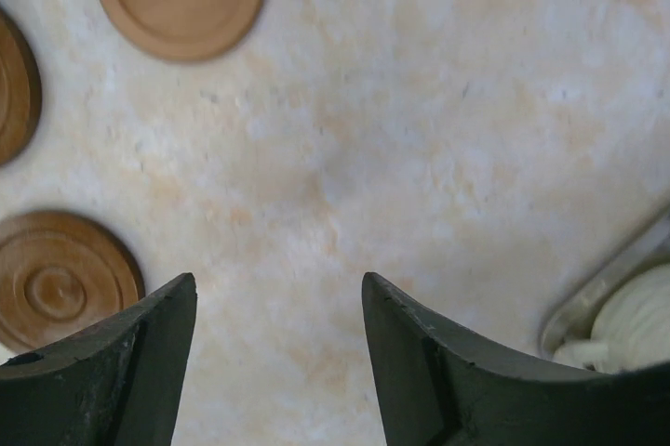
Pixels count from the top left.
Give me the fingertip distance to the silver tray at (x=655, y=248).
Answer:
253mm.
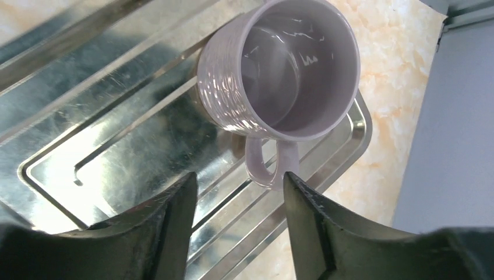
Give me the fingertip distance to the metal tray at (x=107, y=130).
Answer:
119mm.
